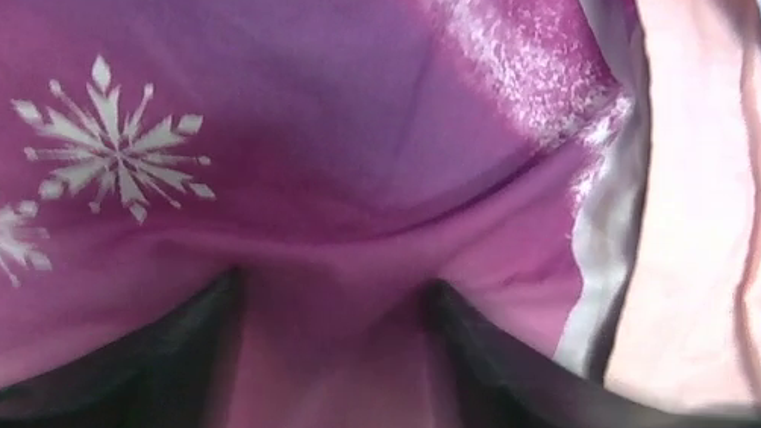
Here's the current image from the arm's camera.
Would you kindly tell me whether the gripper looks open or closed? It looks open, with a clear gap between the two dark fingertips.
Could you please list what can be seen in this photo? Patterned fabric, a pale pink surface, dark gripper fingers
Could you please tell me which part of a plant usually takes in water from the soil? The roots
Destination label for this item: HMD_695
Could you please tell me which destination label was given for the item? HMD_695
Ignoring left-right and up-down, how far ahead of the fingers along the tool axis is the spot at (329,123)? The spot at (329,123) is 2.2 cm ahead.
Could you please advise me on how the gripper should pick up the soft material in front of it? Pinch a raised fold gently and lift slowly so the material doesn't snag or slip.
